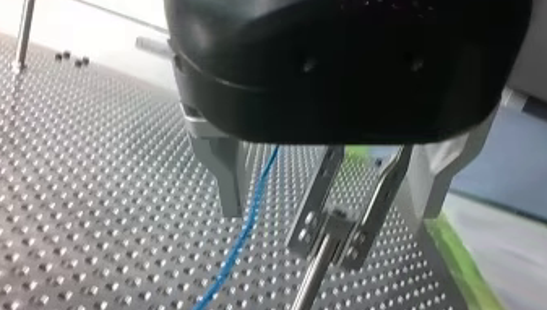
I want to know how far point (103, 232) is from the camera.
Its depth is about 13.8 inches.
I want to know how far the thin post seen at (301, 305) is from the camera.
Its depth is about 7.6 inches.
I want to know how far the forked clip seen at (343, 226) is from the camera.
Its depth is about 7.2 inches.
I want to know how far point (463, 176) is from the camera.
Its depth is about 35.6 inches.
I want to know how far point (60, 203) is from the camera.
Its depth is about 14.6 inches.
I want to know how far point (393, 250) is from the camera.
Its depth is about 19.5 inches.
